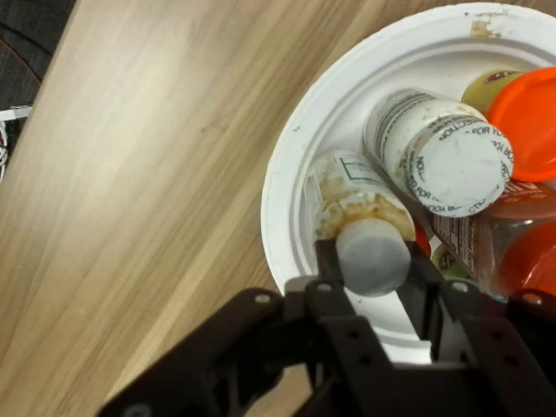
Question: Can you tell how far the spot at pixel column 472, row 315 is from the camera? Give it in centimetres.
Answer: Close to 10.5 centimeters.

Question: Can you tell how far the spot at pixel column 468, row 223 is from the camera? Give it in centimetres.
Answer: It's roughly 19.2 centimeters from the lens.

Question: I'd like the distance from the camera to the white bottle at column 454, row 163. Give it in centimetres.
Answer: Maybe 16.0 centimeters.

